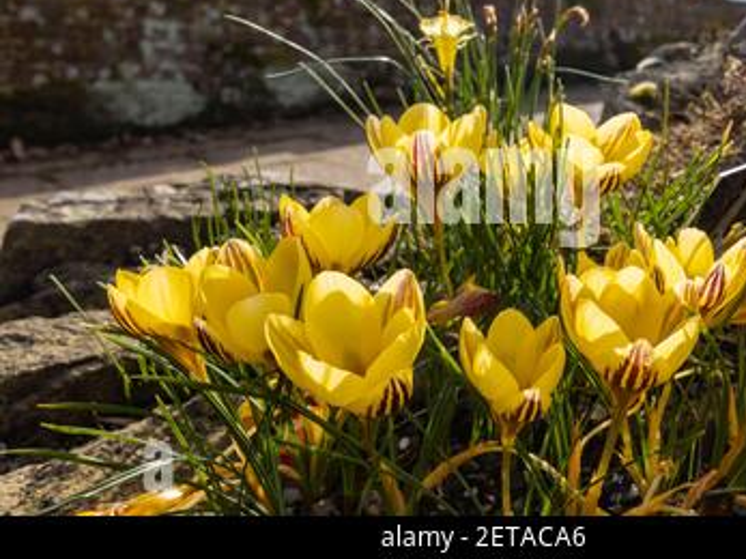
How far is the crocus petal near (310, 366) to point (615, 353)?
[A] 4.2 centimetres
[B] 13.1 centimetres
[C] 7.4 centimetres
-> [C] 7.4 centimetres
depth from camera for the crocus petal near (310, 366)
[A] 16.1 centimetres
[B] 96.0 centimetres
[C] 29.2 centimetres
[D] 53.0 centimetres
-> [C] 29.2 centimetres
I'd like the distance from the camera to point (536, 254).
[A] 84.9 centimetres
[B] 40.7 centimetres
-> [B] 40.7 centimetres
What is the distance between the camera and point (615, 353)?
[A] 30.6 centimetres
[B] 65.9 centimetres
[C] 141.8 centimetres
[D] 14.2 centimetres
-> [A] 30.6 centimetres
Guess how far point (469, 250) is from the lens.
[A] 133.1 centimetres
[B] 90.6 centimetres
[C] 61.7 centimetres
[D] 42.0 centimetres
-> [D] 42.0 centimetres
